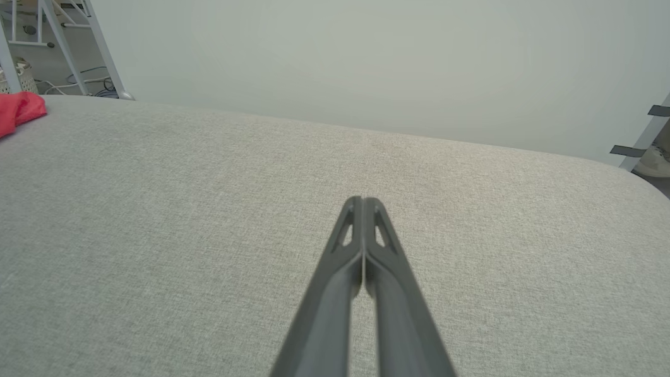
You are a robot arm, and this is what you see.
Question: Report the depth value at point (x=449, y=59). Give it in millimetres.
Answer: 560 millimetres or so.

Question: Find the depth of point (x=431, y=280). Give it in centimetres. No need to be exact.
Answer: The depth is 25 centimetres.

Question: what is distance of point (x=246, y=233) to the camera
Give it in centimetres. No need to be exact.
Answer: Estimated at 28 centimetres.

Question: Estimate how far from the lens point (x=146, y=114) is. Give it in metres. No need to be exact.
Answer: About 0.47 metres from the camera.

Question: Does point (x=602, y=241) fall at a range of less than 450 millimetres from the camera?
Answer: yes

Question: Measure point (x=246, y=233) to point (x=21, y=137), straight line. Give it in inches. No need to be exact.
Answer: They're about 14 inches apart.

